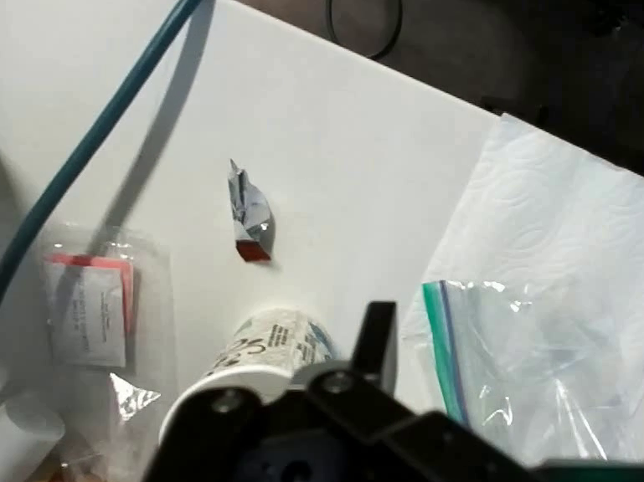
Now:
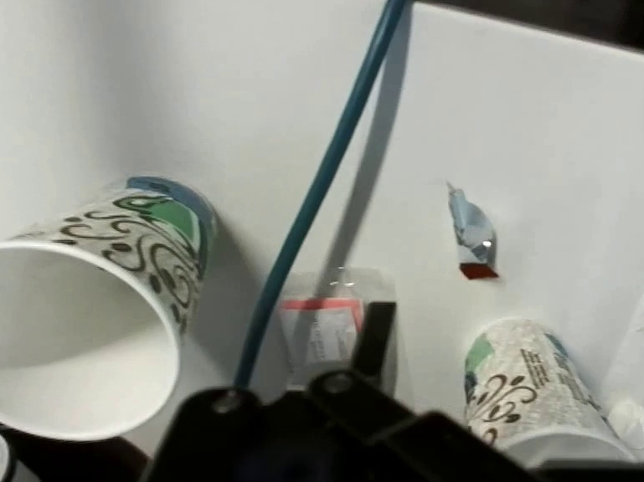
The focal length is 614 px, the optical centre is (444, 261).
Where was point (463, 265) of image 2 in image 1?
[239, 244]
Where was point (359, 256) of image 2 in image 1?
[137, 219]
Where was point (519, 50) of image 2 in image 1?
[307, 54]
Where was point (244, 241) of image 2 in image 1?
[21, 183]
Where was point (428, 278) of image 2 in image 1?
[204, 253]
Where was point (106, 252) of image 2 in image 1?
out of view
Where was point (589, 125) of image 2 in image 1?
[366, 132]
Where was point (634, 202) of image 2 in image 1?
[404, 211]
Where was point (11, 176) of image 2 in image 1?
out of view
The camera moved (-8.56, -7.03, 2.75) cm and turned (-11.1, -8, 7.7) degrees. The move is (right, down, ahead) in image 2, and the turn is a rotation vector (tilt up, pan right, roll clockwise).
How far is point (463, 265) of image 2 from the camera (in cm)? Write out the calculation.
Match in image 1: (239, 244)
Lens distortion: small
Corrected for the turn = (239, 244) rotated by (11.1, 8, -7.7) degrees = (319, 148)
Shift in x = 319 - 463 = -144 px
Pixels from centre = 319 - 444 = -125 px
Depth = (focal length * move right - pixels from centre * move ahead) / shift = (614 * (-8.56) - (-125) * 2.75) / (-144) = (-5255.84 - (-343.75)) / (-144) = -4912.09 / (-144) = 34.1 cm
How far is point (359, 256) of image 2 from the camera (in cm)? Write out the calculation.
Match in image 1: (137, 219)
Lens distortion: small
Corrected for the turn = (137, 219) rotated by (11.1, 8, -7.7) degrees = (221, 138)
Shift in x = 221 - 359 = -138 px
Pixels from centre = 221 - 444 = -223 px
Depth = (focal length * move right - pixels from centre * move ahead) / shift = (614 * (-8.56) - (-223) * 2.75) / (-138) = (-5255.84 - (-613.25)) / (-138) = -4642.59 / (-138) = 33.6 cm
